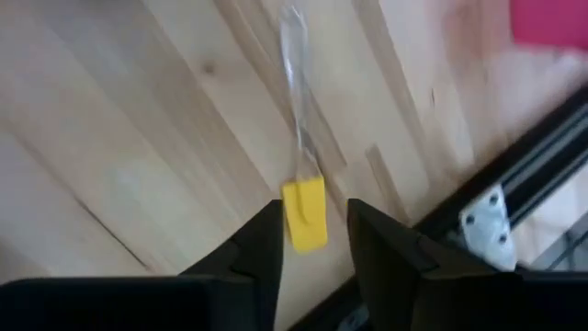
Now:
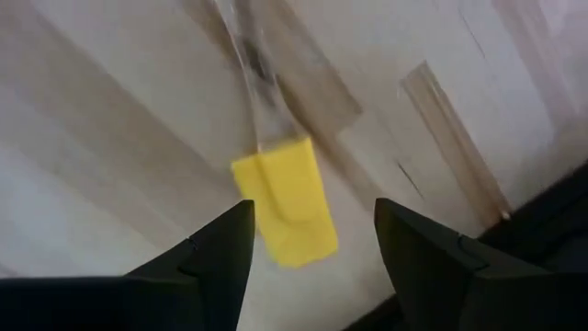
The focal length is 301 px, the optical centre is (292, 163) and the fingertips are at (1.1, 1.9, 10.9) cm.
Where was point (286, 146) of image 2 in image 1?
[312, 180]
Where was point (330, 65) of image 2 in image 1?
[335, 140]
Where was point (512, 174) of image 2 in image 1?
[413, 203]
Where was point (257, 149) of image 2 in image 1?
[296, 180]
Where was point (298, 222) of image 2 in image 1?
[310, 224]
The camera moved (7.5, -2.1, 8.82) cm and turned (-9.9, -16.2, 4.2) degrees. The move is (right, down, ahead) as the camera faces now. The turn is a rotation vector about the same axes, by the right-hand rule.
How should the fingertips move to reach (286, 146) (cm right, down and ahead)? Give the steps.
Same point in image 1: (312, 180)
Lens distortion: small
Without the rotation = (312, 180) rotated by (9.9, 16.2, -4.2) degrees = (401, 122)
Parallax in x = 401 − 286 = 115 px
Pixels from centre = 401 − 292 = 109 px
Depth = (focal length × move right − pixels from centre × move ahead) / parallax = (301 × 7.5 − 109 × 8.82) / 115 = (2257.5 − 961.38) / 115 = 1296.12 / 115 = 11.3 cm
Right of the camera = (x − centre x) × depth / focal length = (286 − 292) × 11.3 / 301 = -0.2 cm
Down from the camera = (y − centre y) × depth / focal length = (146 − 163) × 11.3 / 301 = -0.6 cm
From the fingertips = (right, down, depth) − fingertips = (-0.2, -0.6, 11.3) − (1.1, 1.9, 10.9) = (-1.3, -2.5, 0.4) cm
Would the fingertips close on that exact spot? no
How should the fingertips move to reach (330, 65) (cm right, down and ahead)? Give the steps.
Same point in image 1: (335, 140)
Lens distortion: small
Without the rotation = (335, 140) rotated by (9.9, 16.2, -4.2) degrees = (427, 75)
Parallax in x = 427 − 330 = 97 px
Pixels from centre = 427 − 292 = 135 px
Depth = (focal length × move right − pixels from centre × move ahead) / parallax = (301 × 7.5 − 135 × 8.82) / 97 = (2257.5 − 1190.7) / 97 = 1066.8 / 97 = 11.0 cm
Right of the camera = (x − centre x) × depth / focal length = (330 − 292) × 11.0 / 301 = 1.4 cm
Down from the camera = (y − centre y) × depth / focal length = (65 − 163) × 11.0 / 301 = -3.6 cm
From the fingertips = (right, down, depth) − fingertips = (1.4, -3.6, 11.0) − (1.1, 1.9, 10.9) = (0.3, -5.5, 0.1) cm
Would the fingertips close on that exact spot? no
